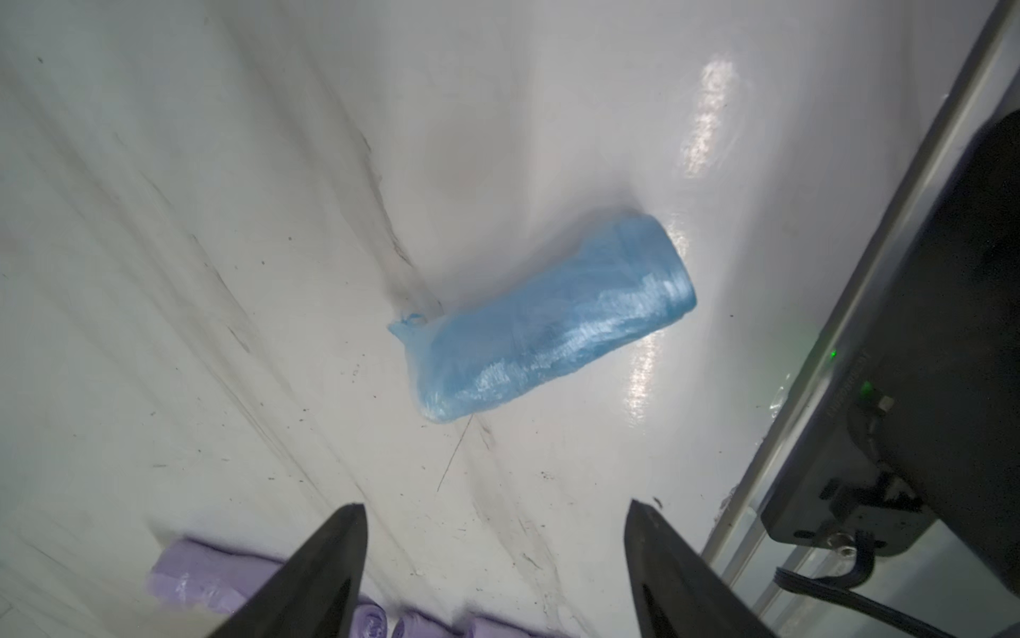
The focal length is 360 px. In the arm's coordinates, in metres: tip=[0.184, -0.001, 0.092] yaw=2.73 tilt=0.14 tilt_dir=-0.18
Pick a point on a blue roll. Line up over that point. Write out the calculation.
Blue roll: pixel (486, 353)
Where the gripper would land: (518, 399)
Offset right in the image ~ -0.012 m
Offset up in the image ~ 0.019 m
Image right, in the arm's axes = (cos(yaw), sin(yaw)) = (cos(2.73), sin(2.73)) = (-0.916, 0.400)
Image up, in the arm's axes = (-sin(yaw), cos(yaw)) = (-0.400, -0.916)
Move = offset right * image right + offset up * image up = -0.012 * (-0.916, 0.400) + 0.019 * (-0.400, -0.916) = (0.003, -0.022) m
Goal = tip + move = (0.184, -0.001) + (0.003, -0.022) = (0.187, -0.023) m
Distance to move = sqrt(0.003**2 + (-0.022)**2) = 0.022 m
Already lined up (within 0.02 m)? 0.022 >= 0.02, so no
